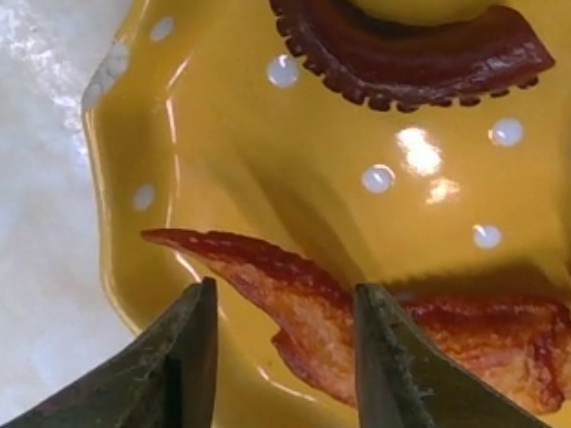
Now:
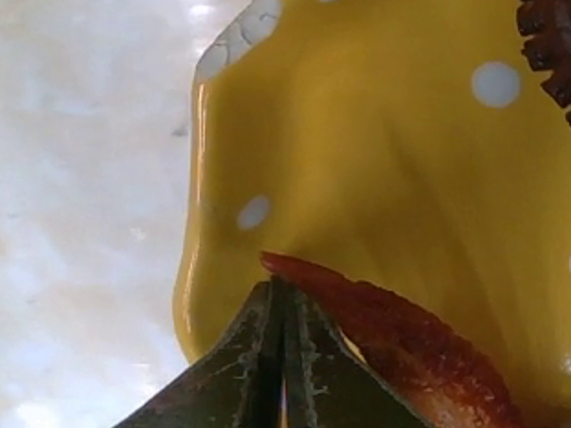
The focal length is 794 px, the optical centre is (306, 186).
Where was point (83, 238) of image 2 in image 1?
out of view
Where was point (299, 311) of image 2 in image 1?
on the gripper
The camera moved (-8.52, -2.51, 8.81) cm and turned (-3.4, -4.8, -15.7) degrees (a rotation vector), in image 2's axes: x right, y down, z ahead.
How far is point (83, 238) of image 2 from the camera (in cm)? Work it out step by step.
Match in image 1: out of view, so can't triangulate
Depth by eye ≈ 17.5 cm
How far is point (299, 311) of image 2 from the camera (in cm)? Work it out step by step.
Match in image 1: it moves with the camera, so can't triangulate
Depth by eye ≈ 12.3 cm
